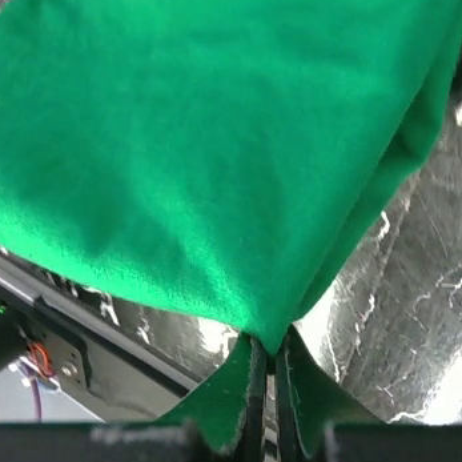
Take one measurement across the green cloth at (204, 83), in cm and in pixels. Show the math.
Real span: about 19.4 cm
Endpoints: (0, 12), (423, 160)
Span in pixels = sqrt((423 - 0)^2 + (160 - 12)^2) = 448 px
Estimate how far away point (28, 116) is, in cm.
20.0
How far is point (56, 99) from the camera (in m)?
0.204
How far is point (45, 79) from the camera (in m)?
0.210
